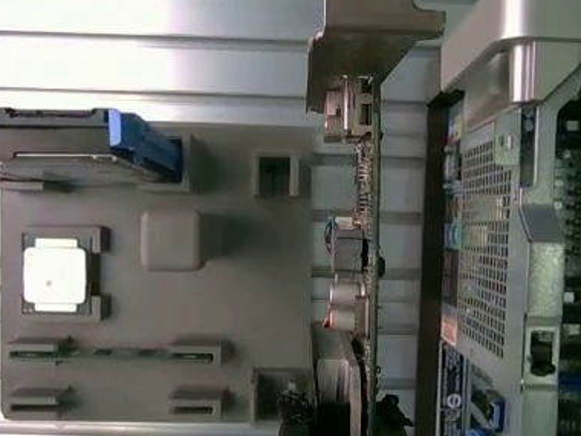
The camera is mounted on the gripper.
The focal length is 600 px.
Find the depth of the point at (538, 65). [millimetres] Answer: roughly 263 millimetres
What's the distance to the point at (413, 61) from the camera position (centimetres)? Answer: roughly 43.0 centimetres
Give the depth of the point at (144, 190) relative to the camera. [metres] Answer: roughly 0.398 metres
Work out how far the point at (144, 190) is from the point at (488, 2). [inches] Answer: roughly 9.3 inches
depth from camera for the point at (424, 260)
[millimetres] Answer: roughly 412 millimetres
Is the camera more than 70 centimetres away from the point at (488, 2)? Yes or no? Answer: no
